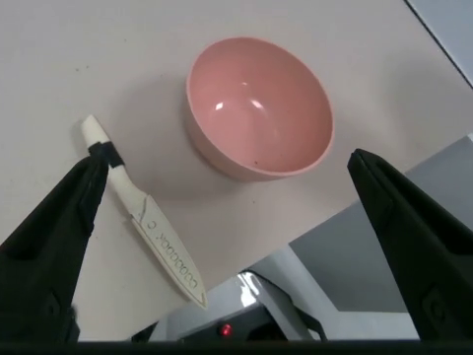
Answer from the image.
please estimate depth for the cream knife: Approximately 29.0 cm.
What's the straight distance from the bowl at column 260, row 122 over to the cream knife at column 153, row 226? Approximately 17.0 cm.
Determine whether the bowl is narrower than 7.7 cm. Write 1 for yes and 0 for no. 0
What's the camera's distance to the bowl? Approximately 36.6 cm.
